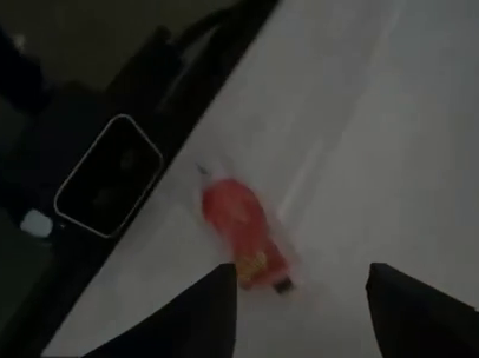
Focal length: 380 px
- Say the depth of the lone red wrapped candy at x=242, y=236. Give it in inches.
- 6.2 in
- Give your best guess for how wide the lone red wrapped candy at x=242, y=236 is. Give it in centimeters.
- 1.9 cm
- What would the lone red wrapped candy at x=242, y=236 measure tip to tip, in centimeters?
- 5.0 cm
